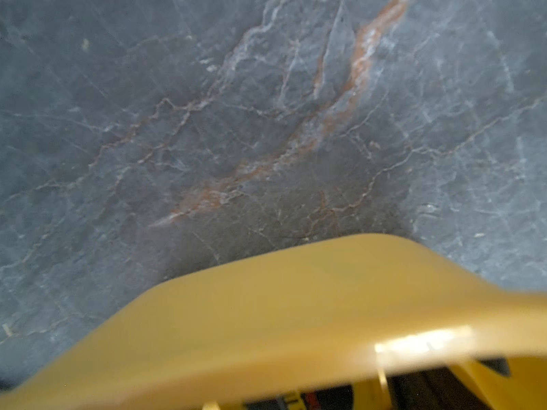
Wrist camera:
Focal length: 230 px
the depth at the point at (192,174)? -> 9.1cm.
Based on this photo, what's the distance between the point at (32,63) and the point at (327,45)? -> 10.4cm.
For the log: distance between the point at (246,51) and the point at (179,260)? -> 7.9cm.
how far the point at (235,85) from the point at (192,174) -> 3.5cm.
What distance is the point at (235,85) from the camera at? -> 8.3cm.
